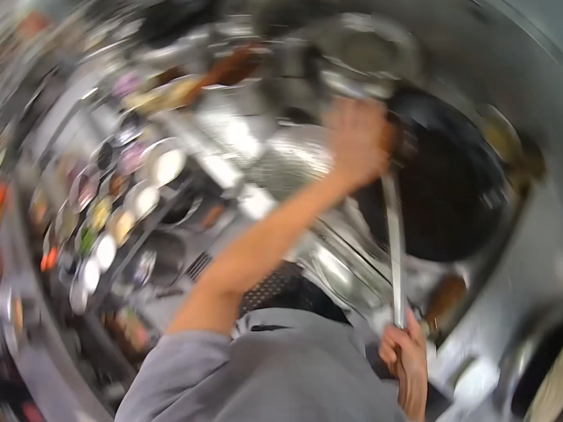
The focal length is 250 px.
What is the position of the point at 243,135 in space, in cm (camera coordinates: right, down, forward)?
(-13.4, -26.9, 86.2)

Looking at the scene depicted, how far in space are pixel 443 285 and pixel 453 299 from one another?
63 mm

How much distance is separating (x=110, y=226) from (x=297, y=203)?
2.385 ft

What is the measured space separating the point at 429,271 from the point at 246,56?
33.76 inches

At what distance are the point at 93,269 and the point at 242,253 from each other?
76.7 cm

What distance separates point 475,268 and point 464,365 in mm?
307

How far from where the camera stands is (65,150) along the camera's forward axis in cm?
195.3

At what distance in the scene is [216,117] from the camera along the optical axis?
0.856 meters

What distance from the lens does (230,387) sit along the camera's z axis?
7.86 inches

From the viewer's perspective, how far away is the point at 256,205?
71.1 centimetres

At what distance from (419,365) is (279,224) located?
0.319 metres

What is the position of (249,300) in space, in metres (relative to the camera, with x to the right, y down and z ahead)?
(-0.195, 0.548, 1.466)

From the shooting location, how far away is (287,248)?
0.367 metres

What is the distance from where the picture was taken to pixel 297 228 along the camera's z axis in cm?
36.6

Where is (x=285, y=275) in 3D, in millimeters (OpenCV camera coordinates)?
(22, 393, 1497)

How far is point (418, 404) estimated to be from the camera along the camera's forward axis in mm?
287

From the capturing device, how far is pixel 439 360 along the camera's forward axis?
1.788 ft

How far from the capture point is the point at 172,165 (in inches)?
27.95
